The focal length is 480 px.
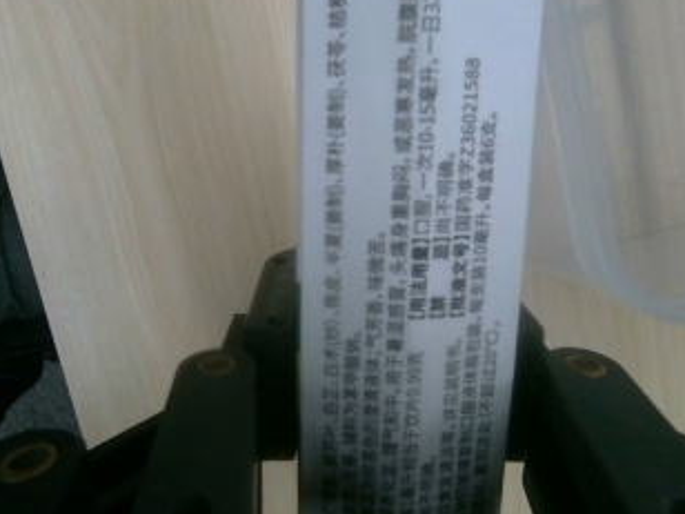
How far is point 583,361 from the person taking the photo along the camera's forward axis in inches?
3.01

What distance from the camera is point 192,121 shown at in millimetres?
223

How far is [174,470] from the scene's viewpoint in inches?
2.10

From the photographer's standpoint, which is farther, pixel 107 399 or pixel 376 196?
pixel 107 399

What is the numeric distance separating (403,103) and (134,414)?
0.231m

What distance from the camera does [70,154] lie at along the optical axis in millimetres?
218

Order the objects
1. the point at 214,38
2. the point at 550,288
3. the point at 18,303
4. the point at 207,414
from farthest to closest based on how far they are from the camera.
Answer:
the point at 18,303, the point at 550,288, the point at 214,38, the point at 207,414

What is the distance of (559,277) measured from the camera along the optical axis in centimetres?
25.8

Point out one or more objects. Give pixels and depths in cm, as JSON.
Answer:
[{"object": "bin", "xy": [677, 154], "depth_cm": 25.9}, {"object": "box", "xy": [419, 243], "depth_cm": 6.6}]

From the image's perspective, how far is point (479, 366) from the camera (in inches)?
2.87

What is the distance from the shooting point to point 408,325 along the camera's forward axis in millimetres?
70

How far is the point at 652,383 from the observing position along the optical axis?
278mm

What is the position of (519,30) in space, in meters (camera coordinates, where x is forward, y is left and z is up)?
(0.061, -0.022, 0.029)

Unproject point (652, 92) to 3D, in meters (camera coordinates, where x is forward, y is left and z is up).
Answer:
(0.252, -0.159, 0.085)

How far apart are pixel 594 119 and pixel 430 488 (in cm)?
23.4

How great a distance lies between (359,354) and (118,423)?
0.213m

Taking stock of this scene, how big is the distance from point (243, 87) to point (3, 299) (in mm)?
216
